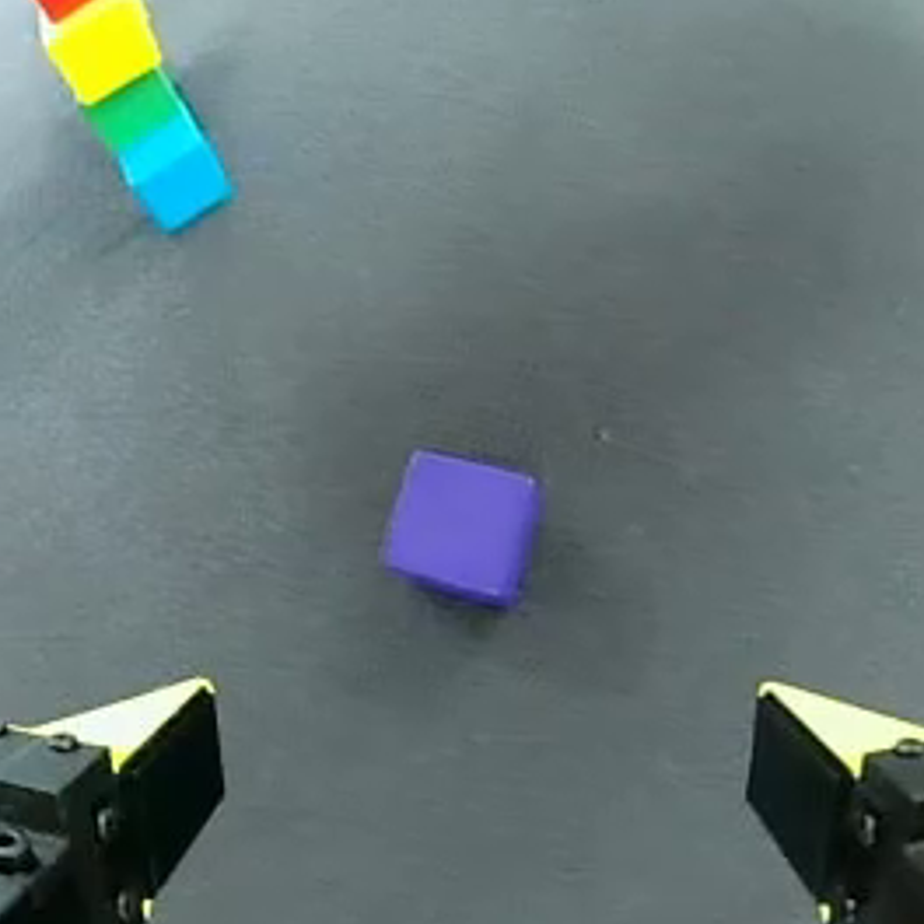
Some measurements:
If the purple cube at (x=460, y=533) and the yellow cube at (x=103, y=43) swapped places, would the purple cube at (x=460, y=533) end up farther right in the picture?
no

Pick the item nearer the photo's right edge: the yellow cube at (x=103, y=43) or the purple cube at (x=460, y=533)?
the purple cube

